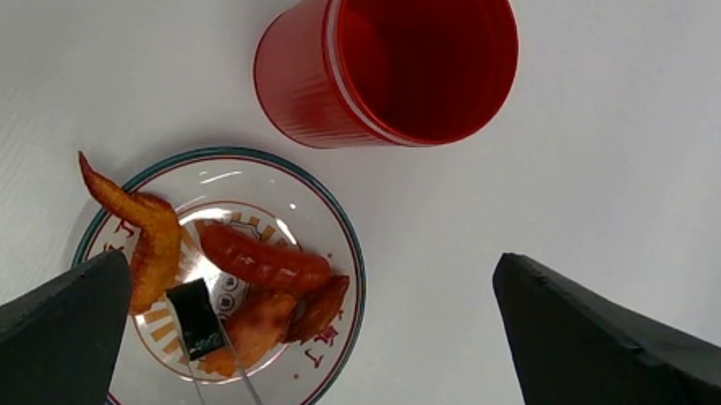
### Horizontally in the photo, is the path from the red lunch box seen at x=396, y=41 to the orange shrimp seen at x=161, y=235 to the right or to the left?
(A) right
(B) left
B

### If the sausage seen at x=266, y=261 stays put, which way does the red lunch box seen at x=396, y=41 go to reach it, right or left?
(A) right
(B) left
B

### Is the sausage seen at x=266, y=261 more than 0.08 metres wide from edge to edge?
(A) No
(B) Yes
A

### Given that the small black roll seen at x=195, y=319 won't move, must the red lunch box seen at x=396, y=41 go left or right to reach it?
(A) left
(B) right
A

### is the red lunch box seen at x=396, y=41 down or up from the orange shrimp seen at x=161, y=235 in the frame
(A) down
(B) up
B

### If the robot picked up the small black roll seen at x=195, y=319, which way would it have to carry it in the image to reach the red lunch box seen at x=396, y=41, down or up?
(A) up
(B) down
A

